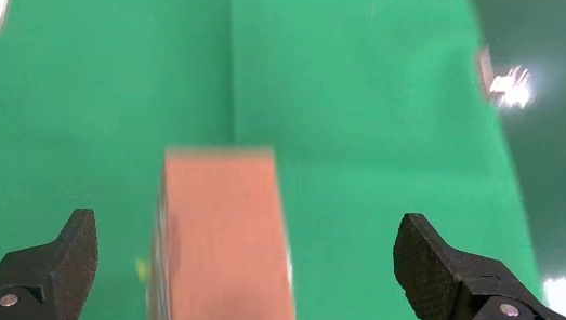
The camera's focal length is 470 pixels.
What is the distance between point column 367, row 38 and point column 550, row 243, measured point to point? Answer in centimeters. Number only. 31.4
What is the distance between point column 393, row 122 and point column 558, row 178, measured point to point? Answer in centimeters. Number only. 20.3
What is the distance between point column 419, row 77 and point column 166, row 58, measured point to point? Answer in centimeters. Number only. 30.6
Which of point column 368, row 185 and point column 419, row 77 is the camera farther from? point column 419, row 77
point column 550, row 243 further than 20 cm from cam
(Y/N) Y
